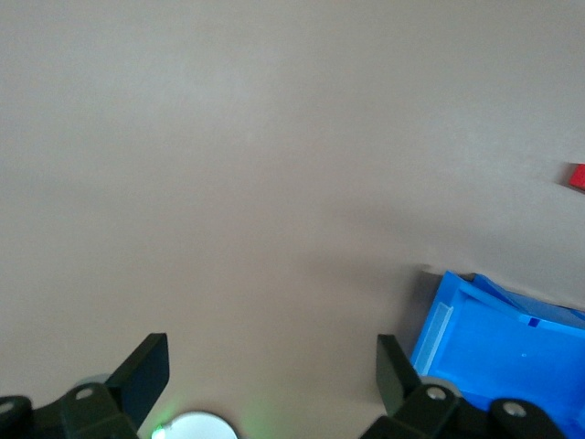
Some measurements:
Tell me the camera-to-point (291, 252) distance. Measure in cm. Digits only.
54.1
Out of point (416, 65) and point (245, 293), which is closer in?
point (416, 65)
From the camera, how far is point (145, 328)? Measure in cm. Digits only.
57.3
